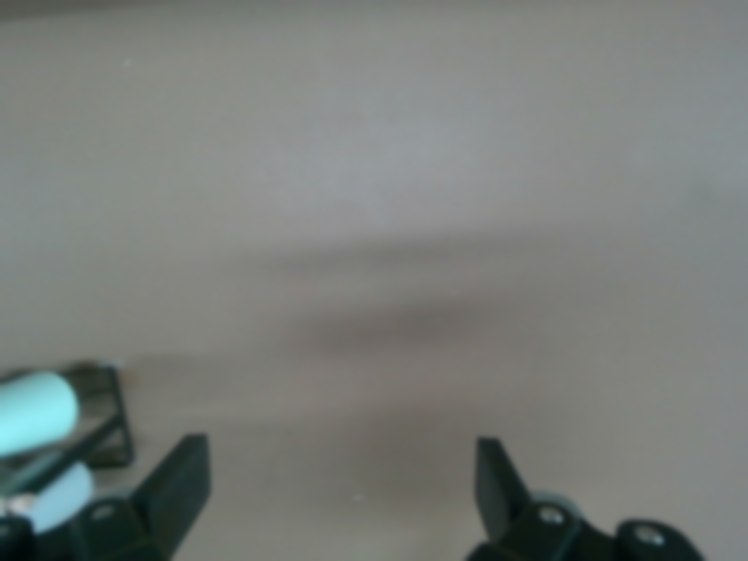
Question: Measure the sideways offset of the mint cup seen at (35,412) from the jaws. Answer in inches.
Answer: left: 12.7

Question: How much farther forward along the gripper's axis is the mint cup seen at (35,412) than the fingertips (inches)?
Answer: 10.6

